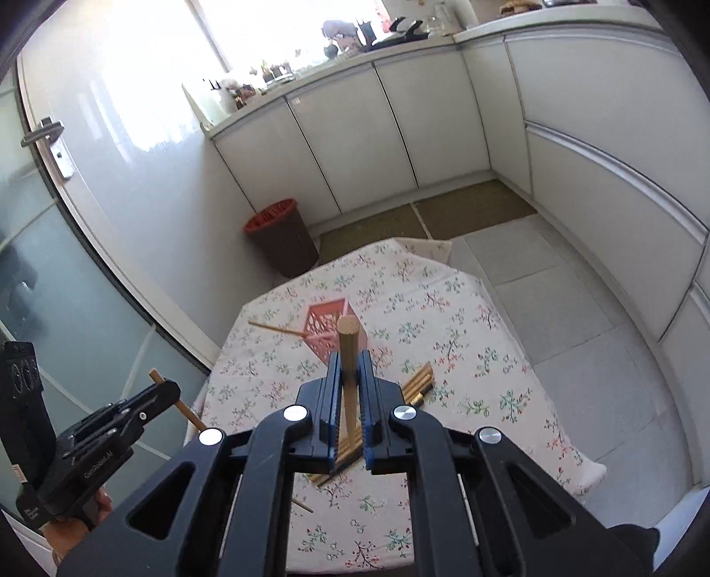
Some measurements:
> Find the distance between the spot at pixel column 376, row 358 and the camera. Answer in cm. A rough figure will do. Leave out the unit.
45
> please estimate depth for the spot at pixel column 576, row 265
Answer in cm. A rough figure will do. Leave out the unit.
67
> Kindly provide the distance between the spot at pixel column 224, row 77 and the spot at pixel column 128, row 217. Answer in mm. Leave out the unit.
1291
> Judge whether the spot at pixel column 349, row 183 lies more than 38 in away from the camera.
Yes.
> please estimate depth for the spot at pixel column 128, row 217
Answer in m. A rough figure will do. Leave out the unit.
0.55
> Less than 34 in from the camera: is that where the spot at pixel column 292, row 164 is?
No.
